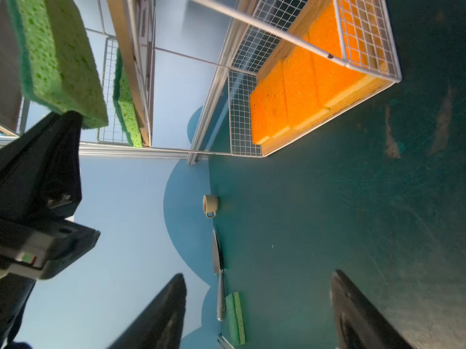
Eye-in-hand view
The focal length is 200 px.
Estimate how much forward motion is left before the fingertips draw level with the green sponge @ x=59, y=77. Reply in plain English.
The axial distance from the jaws to the green sponge @ x=59, y=77 is 84 millimeters.
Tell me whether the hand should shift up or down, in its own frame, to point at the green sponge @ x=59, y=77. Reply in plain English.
In the gripper's frame, the vertical direction toward the green sponge @ x=59, y=77 is up.
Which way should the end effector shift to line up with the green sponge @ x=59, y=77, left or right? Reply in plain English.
With the gripper as reference, the green sponge @ x=59, y=77 sits to the left.
